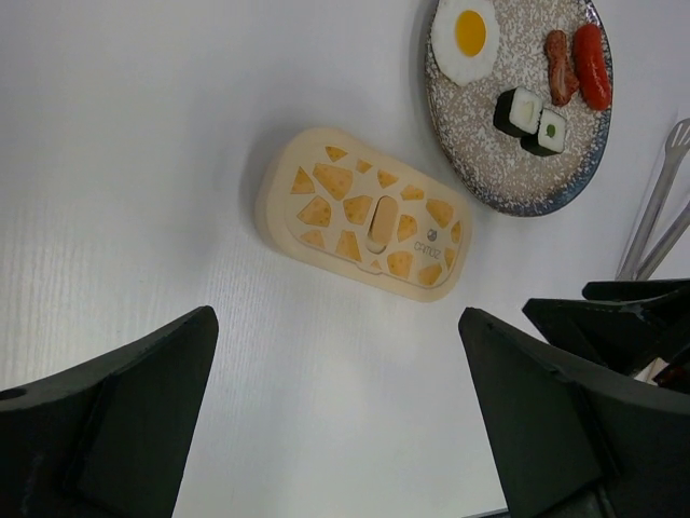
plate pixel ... column 507, row 205
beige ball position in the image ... can't see any beige ball
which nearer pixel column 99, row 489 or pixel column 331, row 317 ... pixel column 99, row 489
